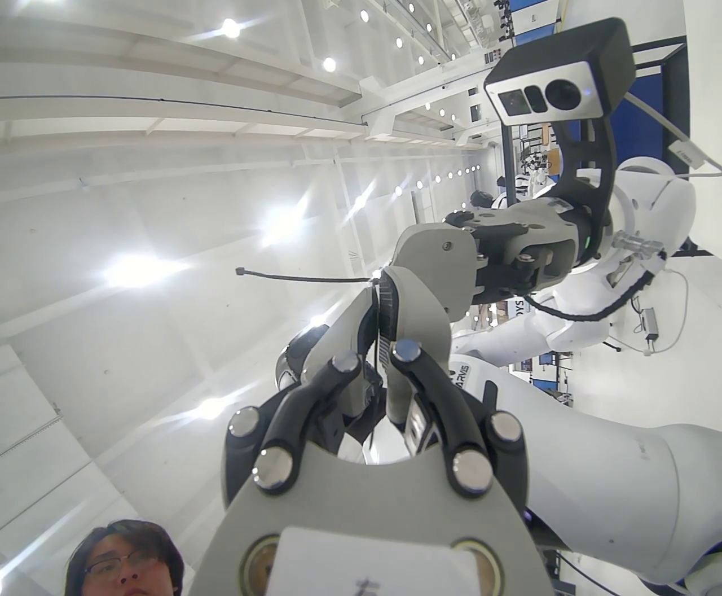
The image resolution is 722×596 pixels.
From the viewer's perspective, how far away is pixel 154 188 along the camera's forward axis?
9.811ft

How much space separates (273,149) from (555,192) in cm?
454.7

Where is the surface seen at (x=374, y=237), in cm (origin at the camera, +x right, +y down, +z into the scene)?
(6.1, -100.0, 558.0)

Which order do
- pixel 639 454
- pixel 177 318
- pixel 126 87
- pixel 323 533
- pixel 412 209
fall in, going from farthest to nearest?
1. pixel 412 209
2. pixel 177 318
3. pixel 126 87
4. pixel 639 454
5. pixel 323 533

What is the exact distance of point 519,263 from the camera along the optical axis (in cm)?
15.1

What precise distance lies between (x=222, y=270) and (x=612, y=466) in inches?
161.05

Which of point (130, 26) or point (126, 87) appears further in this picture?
point (126, 87)

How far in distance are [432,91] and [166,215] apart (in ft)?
15.536

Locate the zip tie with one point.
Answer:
(304, 279)

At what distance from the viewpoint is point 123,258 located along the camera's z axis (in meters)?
2.895

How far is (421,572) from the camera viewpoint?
0.045 meters

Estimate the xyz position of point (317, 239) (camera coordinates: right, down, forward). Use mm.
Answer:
(-922, -811, 4649)

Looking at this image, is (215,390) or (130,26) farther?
(215,390)

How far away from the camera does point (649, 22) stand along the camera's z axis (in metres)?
1.841

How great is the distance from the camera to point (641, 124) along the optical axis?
1.218 metres

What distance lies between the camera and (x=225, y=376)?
388.1 centimetres

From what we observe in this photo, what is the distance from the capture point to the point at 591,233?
18.6cm

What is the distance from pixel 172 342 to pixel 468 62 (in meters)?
6.353
